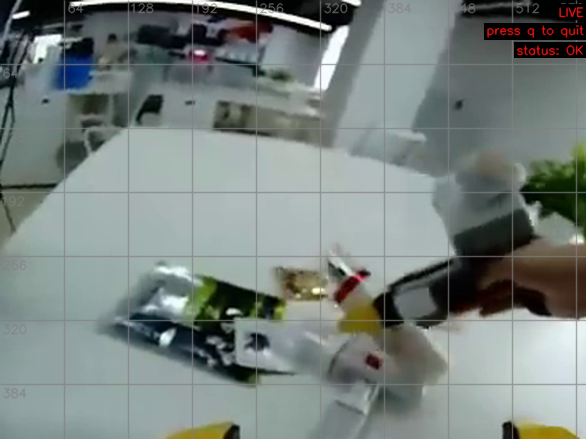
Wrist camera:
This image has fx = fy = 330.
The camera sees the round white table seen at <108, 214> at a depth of 0.45 m.
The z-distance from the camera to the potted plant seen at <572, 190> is 0.77 m.
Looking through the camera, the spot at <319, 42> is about 5.28 m away.
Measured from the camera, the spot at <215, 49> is 4.56 m away.
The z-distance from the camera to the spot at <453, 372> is 0.29 m.
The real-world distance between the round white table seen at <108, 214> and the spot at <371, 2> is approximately 2.95 m.
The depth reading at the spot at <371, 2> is 2.48 m.
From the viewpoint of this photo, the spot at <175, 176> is 0.64 m away.
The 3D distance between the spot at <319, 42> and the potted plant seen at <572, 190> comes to 5.44 m.
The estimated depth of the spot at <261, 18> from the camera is 4.90 m.
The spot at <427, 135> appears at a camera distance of 3.40 m.
